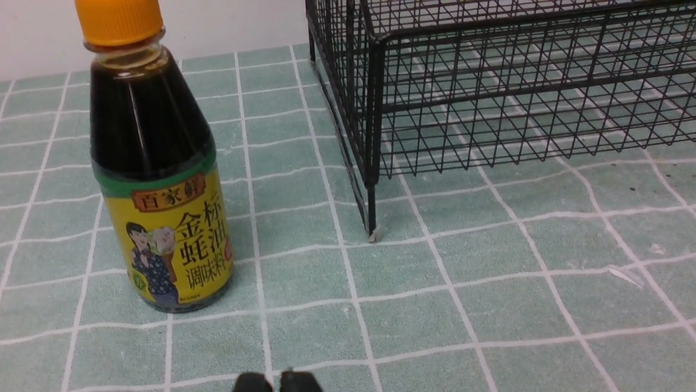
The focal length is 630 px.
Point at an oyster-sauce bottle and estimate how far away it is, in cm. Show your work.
Location: (163, 183)
Opposite edges: (92, 162), (215, 142)
Apparent span = √((215 − 92)² + (162 − 142)²) = 125 px
Real span ≈ 5.3 cm
Depth = focal length × real span ÷ apparent span = 630 × 5.3 ÷ 125 = 26.7 cm
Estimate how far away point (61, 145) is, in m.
0.461
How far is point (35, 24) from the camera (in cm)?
52.4
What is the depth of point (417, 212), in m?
0.367
